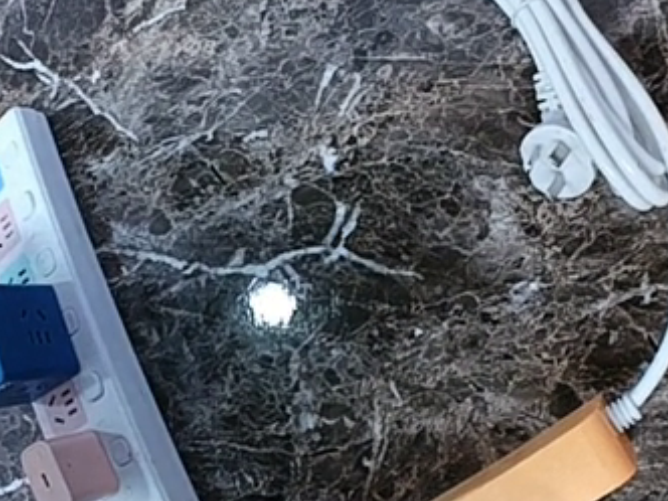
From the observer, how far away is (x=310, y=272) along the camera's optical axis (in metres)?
0.359

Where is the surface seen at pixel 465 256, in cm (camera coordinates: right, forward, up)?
(6.3, 32.5, -0.3)

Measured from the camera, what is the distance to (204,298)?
38.6 cm

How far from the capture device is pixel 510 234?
12.45 inches

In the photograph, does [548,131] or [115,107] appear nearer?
[548,131]

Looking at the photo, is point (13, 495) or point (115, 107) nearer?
point (115, 107)

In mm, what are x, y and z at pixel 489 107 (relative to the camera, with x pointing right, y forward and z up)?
(75, 322, 69)

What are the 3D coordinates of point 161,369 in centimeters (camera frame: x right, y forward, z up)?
(-10.2, 39.6, -7.0)

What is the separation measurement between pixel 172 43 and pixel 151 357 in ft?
0.630

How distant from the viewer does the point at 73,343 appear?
1.269ft

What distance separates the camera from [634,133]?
0.860 feet

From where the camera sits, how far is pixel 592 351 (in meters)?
0.298

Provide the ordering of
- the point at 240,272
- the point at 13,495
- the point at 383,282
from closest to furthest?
the point at 383,282 < the point at 240,272 < the point at 13,495

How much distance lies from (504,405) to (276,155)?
17.5cm

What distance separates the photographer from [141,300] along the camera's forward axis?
40.5cm

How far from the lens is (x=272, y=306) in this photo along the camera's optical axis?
14.46 inches

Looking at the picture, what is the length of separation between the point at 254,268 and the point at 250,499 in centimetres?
17.4

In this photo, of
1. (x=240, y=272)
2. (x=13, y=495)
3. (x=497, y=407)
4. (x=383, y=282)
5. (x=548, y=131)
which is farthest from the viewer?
(x=13, y=495)

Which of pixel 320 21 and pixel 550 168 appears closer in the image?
pixel 550 168

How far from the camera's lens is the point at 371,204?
34.6 centimetres

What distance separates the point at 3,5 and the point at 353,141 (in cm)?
32.9

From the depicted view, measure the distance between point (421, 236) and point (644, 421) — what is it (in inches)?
5.44

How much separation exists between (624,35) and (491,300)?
0.466ft
